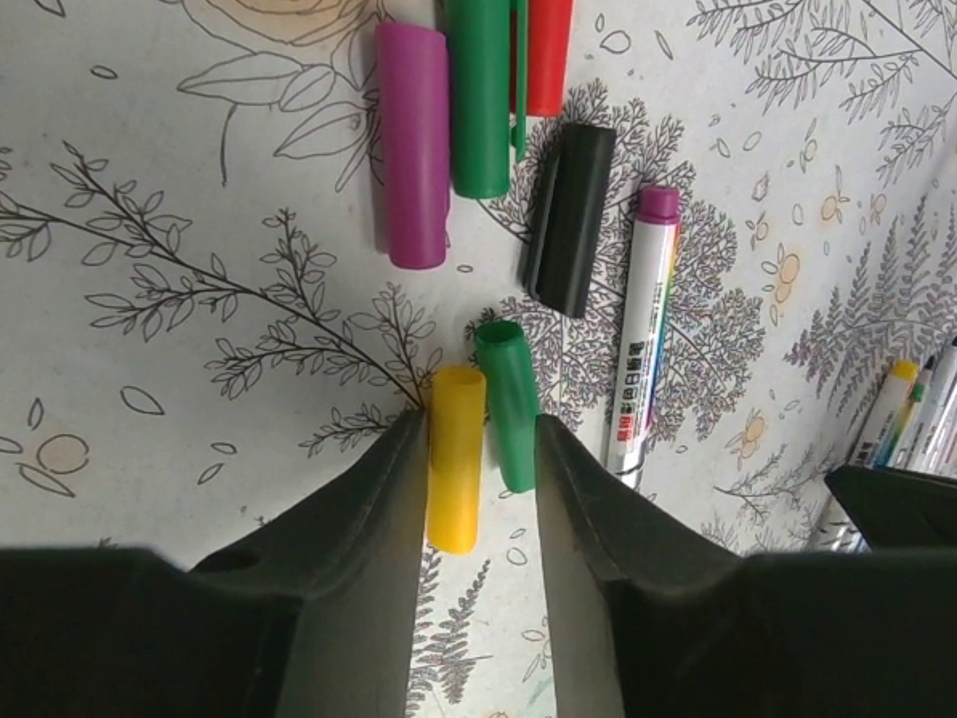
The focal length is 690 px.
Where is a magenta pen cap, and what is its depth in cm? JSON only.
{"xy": [412, 45], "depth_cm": 11.0}
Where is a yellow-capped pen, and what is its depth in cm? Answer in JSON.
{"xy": [459, 382], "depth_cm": 14.3}
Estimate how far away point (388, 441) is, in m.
0.123
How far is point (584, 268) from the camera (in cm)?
15.0
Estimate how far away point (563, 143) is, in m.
0.143
